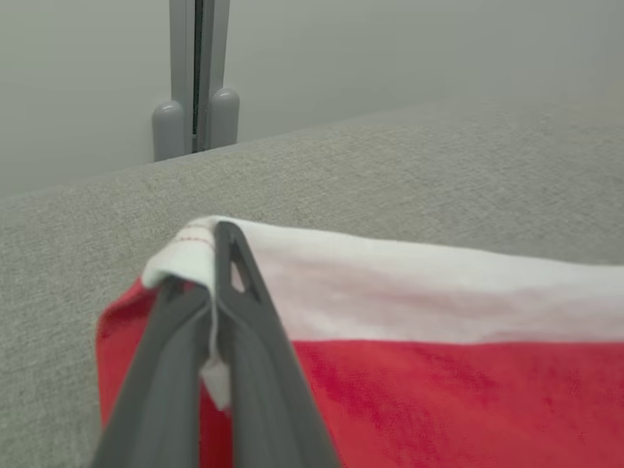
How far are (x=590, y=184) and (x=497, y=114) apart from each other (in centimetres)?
8.1

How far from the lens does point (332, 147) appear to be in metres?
0.253

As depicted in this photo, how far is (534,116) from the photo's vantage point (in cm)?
31.2

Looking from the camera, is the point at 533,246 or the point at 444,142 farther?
the point at 444,142

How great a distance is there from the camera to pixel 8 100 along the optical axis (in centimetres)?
37.3

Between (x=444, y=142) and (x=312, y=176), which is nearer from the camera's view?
(x=312, y=176)

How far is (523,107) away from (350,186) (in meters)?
0.171

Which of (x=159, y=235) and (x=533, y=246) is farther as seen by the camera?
(x=533, y=246)

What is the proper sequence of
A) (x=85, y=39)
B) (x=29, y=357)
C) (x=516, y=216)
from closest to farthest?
(x=29, y=357)
(x=516, y=216)
(x=85, y=39)

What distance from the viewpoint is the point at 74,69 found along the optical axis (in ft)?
1.286

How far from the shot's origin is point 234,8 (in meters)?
0.456

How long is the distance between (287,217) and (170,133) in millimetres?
358

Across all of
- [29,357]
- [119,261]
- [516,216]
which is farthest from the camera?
[516,216]

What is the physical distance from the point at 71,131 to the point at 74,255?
1.118 ft

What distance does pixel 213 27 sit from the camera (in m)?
0.461

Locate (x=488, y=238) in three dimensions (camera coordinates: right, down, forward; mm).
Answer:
(74, 1, 205)

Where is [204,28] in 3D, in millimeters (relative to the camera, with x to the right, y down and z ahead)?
(-117, -230, 458)

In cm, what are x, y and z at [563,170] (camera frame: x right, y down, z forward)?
(13.3, -3.5, 26.0)

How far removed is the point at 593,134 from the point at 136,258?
286 millimetres

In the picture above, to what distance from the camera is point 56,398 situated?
0.122m

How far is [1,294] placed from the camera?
144 mm

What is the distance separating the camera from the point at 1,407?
0.382 ft

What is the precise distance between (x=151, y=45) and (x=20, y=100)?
0.477 feet
